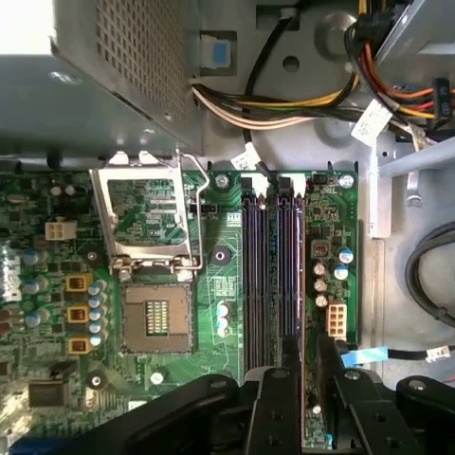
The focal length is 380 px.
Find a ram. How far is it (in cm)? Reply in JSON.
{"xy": [301, 285], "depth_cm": 19.5}
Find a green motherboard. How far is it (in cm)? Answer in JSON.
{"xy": [170, 380], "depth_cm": 22.2}
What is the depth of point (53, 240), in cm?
20.4
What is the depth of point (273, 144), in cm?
22.4
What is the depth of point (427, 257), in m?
0.237
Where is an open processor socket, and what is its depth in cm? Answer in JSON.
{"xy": [154, 318], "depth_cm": 21.8}
